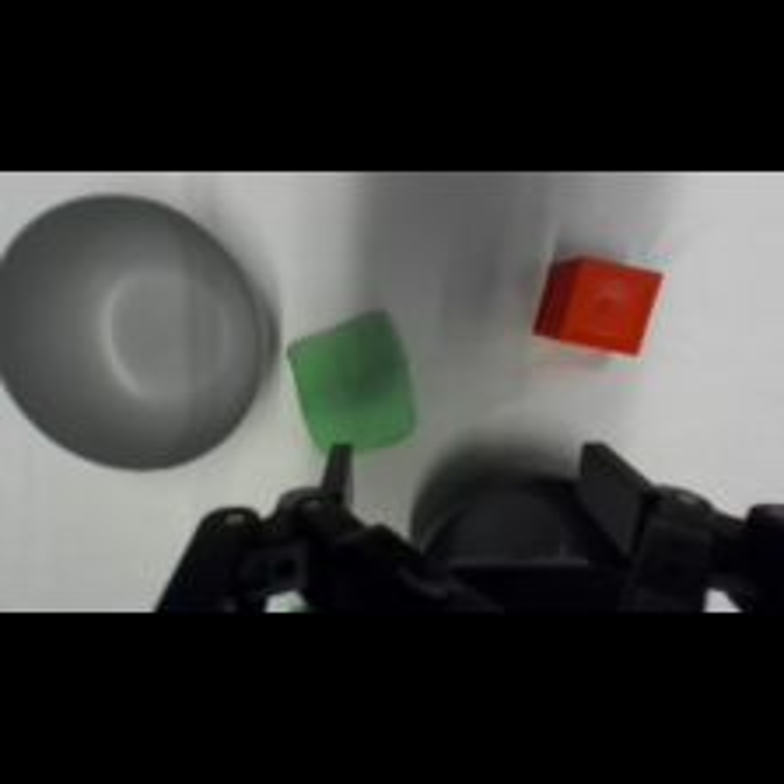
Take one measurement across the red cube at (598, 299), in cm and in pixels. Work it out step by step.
Actual span ≈ 5.3 cm
Edges: (587, 344), (607, 263)
Span in pixels = sqrt((607 - 587)^2 + (344 - 263)^2) = 83 px
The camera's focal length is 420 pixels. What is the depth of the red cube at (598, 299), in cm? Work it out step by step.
Depth = focal length * actual span / span in pixels = 420 * 5.3 / 83 = 26.8 cm
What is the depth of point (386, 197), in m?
0.311
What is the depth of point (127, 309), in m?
0.321
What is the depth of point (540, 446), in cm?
34.9
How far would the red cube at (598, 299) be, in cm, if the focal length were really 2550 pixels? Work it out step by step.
Depth = focal length * actual span / span in pixels = 2550 * 5.3 / 83 = 162.8 cm
